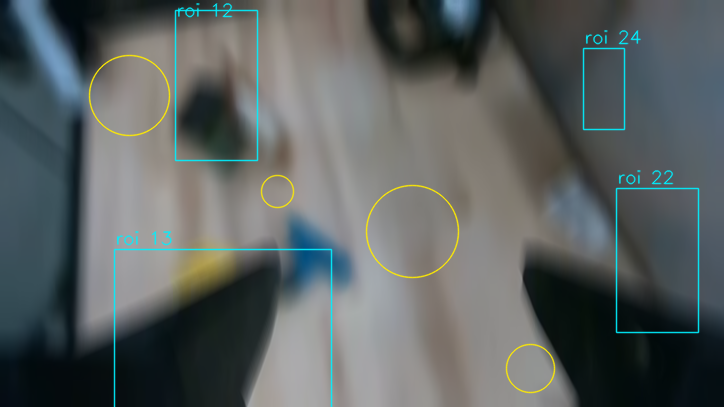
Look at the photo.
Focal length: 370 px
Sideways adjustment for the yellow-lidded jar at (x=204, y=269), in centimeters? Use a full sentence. The arm's lateral step to align the jaws with the yellow-lidded jar at (x=204, y=269) is 12.7cm left.
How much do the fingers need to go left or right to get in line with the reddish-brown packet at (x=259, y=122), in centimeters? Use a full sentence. Laterally, the reddish-brown packet at (x=259, y=122) lies away from the gripper tips by 11.0cm left.
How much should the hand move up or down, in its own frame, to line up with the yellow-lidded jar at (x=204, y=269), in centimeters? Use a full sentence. On the wrist cam picture, the yellow-lidded jar at (x=204, y=269) is away from where the fingers aim, vertically, by 7.7cm down.
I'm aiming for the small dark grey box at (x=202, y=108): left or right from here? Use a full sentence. Relative to the end effector, the small dark grey box at (x=202, y=108) falls on the left.
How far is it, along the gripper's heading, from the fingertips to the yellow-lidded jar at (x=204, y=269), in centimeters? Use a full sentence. In the pointing direction, the distance still to close between the jaws and the yellow-lidded jar at (x=204, y=269) is 12.9cm.
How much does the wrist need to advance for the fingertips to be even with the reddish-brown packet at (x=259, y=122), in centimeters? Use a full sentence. Depth-wise, along the approach, the reddish-brown packet at (x=259, y=122) lies in front of the fingers by 23.8cm.
